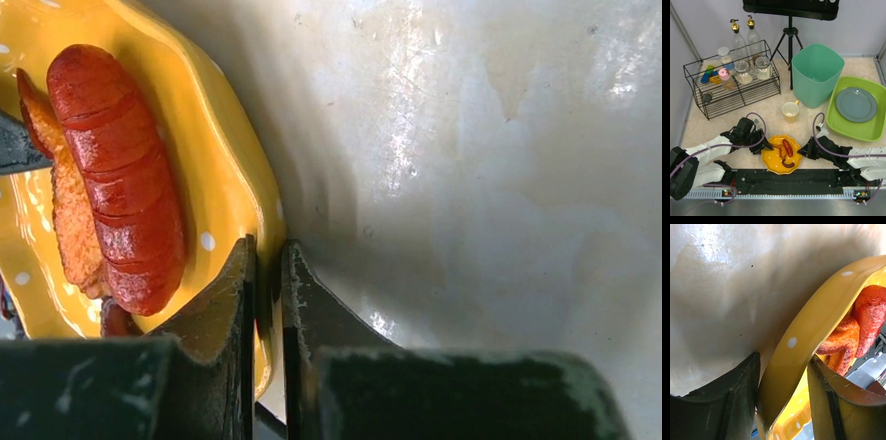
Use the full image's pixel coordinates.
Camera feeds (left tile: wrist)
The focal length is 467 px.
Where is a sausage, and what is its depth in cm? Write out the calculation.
Pixel: (114, 172)
Opposite edges: (84, 45), (163, 308)
Apparent span = √((163 − 84)² + (308 − 45)²) = 275 px
Physical span ≈ 9.1 cm
Distance = focal length × physical span ÷ apparent span = 467 × 9.1 ÷ 275 = 15.5 cm
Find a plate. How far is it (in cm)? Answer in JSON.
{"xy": [232, 156], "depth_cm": 12.7}
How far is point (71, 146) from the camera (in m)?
0.15
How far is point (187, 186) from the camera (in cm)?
15.9
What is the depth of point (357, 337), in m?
0.08
